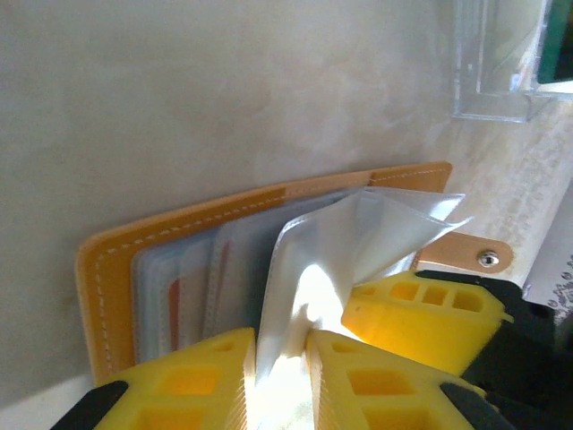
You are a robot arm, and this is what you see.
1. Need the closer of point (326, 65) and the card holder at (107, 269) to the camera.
the card holder at (107, 269)
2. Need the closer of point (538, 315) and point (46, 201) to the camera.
point (46, 201)
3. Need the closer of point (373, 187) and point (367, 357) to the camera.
point (367, 357)
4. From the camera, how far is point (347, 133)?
12.0 cm
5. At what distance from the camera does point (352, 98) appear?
11.5 cm
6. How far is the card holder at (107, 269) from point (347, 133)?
8.5 cm
